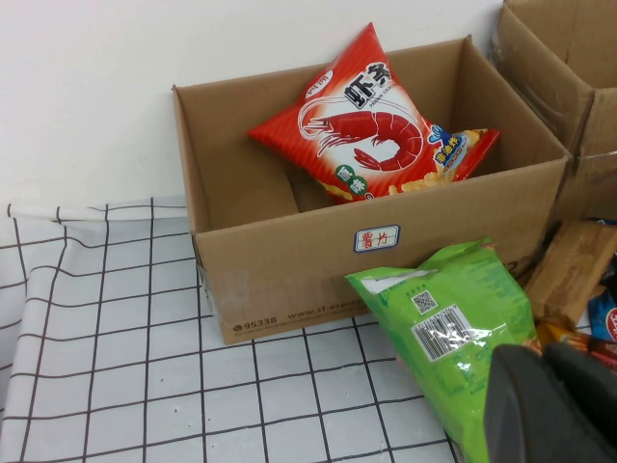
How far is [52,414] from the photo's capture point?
0.502m

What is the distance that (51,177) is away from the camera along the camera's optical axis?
2.067 ft

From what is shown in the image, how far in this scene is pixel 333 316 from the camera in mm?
548

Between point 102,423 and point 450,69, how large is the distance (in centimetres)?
49.5

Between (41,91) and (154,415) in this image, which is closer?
(154,415)

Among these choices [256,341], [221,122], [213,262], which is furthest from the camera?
[221,122]

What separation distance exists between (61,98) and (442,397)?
0.447m

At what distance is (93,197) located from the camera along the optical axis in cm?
65.9

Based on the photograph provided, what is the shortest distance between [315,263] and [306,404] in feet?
0.402

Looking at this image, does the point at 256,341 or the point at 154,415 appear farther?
the point at 256,341

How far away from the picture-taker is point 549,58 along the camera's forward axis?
0.519 metres

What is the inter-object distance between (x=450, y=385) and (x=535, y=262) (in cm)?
19.4

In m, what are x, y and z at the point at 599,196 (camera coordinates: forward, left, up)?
(0.557, -0.279, 0.041)

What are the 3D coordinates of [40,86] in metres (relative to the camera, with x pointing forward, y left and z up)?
(0.561, 0.253, 0.146)

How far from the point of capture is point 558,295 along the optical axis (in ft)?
1.661

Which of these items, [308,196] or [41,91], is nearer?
[41,91]

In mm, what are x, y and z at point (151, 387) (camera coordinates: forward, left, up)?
(517, 135, -131)

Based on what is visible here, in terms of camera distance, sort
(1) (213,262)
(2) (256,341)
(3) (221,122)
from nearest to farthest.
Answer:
(1) (213,262) → (2) (256,341) → (3) (221,122)

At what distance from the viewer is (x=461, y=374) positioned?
419 millimetres

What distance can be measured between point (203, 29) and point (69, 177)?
0.222 m

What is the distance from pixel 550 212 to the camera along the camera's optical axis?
22.03 inches

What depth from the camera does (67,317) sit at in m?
0.576

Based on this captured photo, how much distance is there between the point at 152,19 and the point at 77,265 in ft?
0.869
